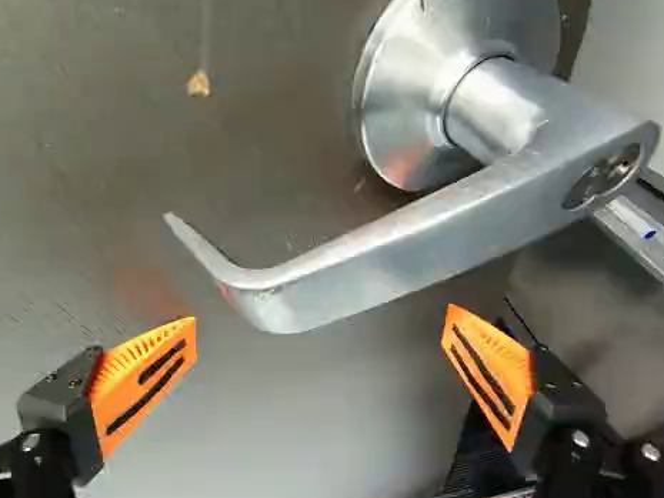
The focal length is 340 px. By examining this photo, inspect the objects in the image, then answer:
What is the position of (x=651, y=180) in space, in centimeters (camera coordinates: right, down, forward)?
(45.0, -9.7, 50.0)

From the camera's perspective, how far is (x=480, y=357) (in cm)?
15.1

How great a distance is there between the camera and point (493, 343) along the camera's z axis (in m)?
0.15

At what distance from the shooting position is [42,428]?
9.8 cm

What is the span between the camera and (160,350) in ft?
0.48

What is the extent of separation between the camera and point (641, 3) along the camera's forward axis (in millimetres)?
437

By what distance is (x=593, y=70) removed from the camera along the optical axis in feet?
1.76

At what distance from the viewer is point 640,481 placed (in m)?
0.10

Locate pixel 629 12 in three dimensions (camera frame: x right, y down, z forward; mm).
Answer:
(394, -315, 455)

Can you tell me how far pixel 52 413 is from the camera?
98mm

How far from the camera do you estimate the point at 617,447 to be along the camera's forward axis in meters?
0.11
